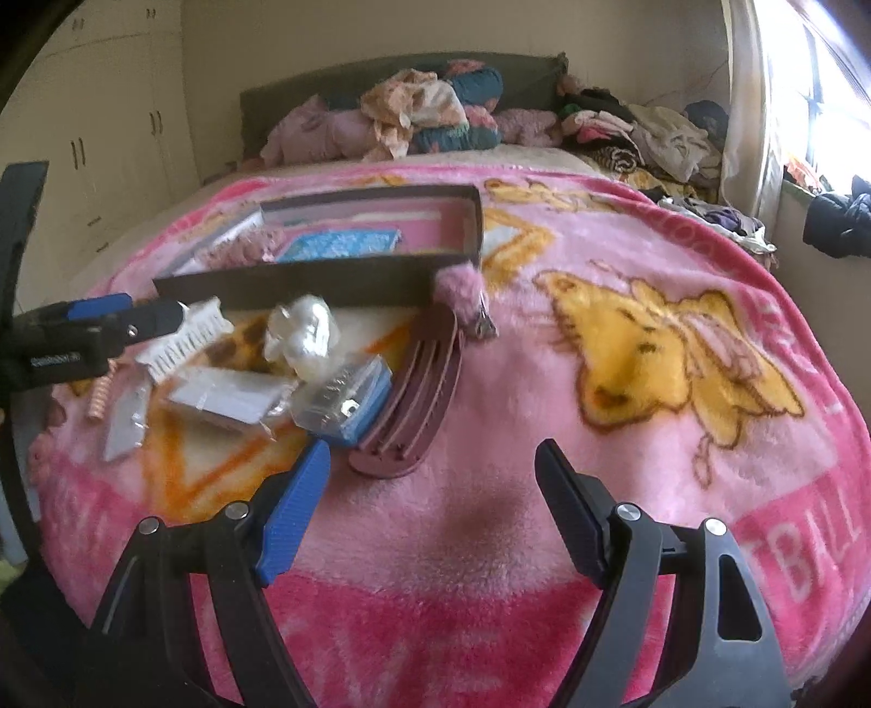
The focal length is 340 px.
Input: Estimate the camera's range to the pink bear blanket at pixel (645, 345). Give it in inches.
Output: 6.6 inches
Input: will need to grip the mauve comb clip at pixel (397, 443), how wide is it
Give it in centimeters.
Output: 2.9 centimeters
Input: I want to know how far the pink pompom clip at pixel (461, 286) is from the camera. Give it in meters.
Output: 0.184 meters
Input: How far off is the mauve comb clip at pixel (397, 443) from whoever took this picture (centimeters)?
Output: 13.5 centimeters
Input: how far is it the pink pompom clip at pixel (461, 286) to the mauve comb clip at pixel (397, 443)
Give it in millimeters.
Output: 95 millimeters
